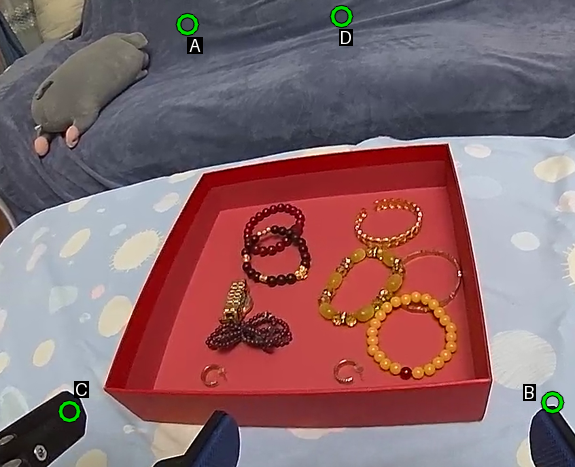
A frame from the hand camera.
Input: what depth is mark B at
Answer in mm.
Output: 199 millimetres
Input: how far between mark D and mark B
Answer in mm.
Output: 1133 millimetres
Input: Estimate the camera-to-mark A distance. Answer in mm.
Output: 1288 millimetres
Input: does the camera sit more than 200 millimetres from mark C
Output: No
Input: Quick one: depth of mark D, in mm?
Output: 1077 millimetres
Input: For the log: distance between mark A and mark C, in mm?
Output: 1415 millimetres
